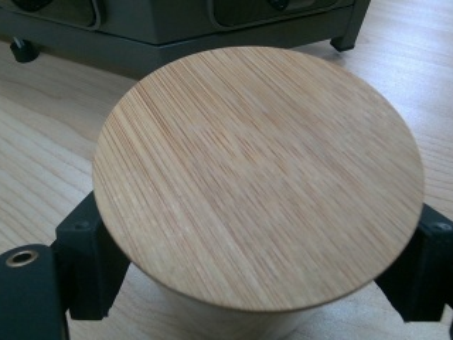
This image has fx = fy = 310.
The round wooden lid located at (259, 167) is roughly 6.9 centimeters across.
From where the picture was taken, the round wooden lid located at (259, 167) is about 6.6 centimeters away.
